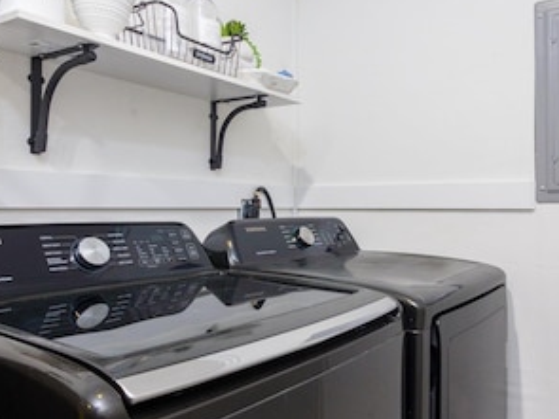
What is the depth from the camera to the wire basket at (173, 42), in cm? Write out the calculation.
Opposite edges: (129, 18), (239, 54)
Physical size parallel to the image plane: about 31.0 cm
Size in pixels = sqrt((239 - 129)^2 + (54 - 18)^2) = 116 px
Focal length: about 510 px
Depth = focal length * physical size / size in pixels = 510 * 31.0 / 116 = 136.3 cm
